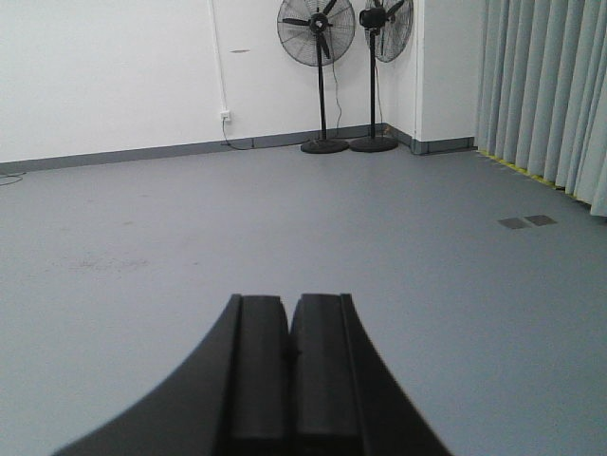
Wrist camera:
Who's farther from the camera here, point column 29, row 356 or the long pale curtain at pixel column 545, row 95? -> the long pale curtain at pixel column 545, row 95
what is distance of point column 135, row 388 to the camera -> 141 centimetres
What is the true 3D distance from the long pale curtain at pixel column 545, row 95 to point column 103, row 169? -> 310 centimetres
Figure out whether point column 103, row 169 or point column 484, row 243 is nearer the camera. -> point column 484, row 243
